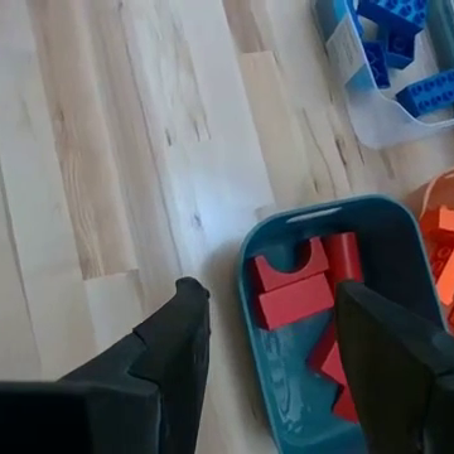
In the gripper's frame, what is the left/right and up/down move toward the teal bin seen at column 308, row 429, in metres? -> 0.055 right and 0.223 down
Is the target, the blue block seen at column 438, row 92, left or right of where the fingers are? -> right
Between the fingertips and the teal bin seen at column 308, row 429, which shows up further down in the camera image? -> the teal bin seen at column 308, row 429
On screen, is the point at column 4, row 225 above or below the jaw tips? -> above
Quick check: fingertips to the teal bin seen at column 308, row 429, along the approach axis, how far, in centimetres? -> 16.8
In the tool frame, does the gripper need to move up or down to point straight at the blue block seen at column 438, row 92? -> up
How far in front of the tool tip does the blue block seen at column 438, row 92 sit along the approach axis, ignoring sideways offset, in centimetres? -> 33.4
